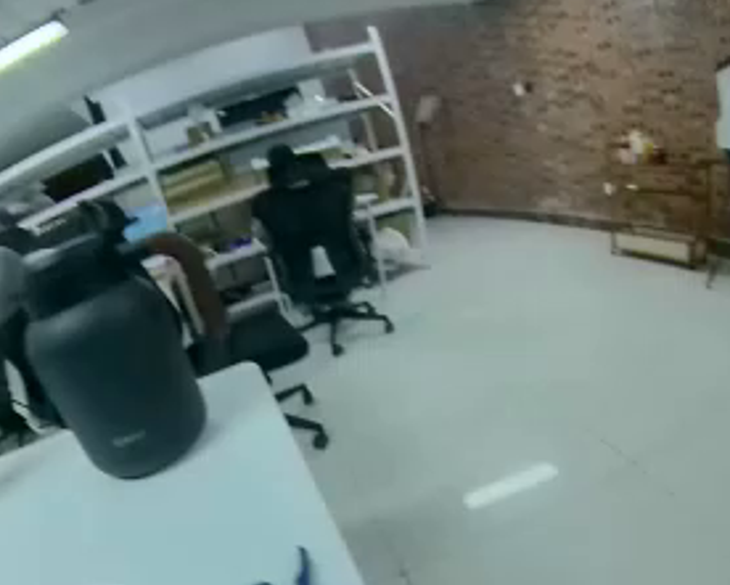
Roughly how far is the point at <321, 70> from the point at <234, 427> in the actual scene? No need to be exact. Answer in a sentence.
The actual distance between the point at <321, 70> and the point at <234, 427> is close to 12 ft.

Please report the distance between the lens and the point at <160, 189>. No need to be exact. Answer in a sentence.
The distance from the camera to the point at <160, 189> is 9 ft.

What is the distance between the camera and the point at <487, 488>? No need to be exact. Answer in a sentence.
The point at <487, 488> sits 4 ft from the camera.

